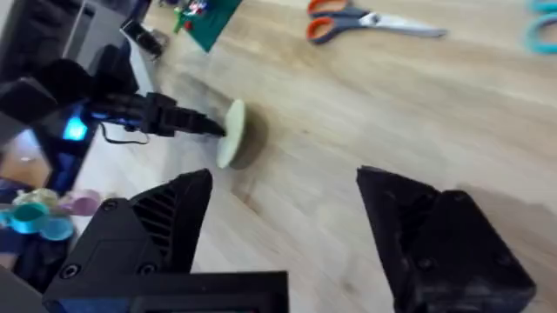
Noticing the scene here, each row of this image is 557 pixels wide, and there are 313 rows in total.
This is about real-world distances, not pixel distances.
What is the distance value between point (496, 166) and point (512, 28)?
14.8cm

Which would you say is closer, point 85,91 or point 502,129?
point 502,129

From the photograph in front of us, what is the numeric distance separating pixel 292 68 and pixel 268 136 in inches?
4.45

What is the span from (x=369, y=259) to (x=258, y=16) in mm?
446

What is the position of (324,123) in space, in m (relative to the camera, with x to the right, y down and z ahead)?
(0.058, -0.039, 0.444)

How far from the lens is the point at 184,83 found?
2.190 ft

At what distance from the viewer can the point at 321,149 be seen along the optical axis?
0.44 metres

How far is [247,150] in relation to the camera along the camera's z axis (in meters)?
0.52

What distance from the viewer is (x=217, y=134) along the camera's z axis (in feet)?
1.75

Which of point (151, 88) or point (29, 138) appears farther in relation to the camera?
point (29, 138)

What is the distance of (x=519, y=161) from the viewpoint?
0.30 metres

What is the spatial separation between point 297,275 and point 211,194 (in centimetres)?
21.1

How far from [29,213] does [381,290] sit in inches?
25.55

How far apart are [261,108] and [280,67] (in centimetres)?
7.3

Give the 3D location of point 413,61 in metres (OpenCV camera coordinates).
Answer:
(0.160, -0.110, 0.387)

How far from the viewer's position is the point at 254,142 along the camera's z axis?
0.52 m

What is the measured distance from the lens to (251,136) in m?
0.52

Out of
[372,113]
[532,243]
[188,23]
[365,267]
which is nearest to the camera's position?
[532,243]

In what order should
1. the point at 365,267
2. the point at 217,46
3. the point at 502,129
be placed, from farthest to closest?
the point at 217,46
the point at 365,267
the point at 502,129

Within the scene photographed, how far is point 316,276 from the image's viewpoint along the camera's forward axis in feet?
1.32

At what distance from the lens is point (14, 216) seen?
1.910 feet

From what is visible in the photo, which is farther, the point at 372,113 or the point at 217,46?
the point at 217,46

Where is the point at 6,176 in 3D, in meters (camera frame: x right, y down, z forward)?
(-1.324, 0.117, 1.527)
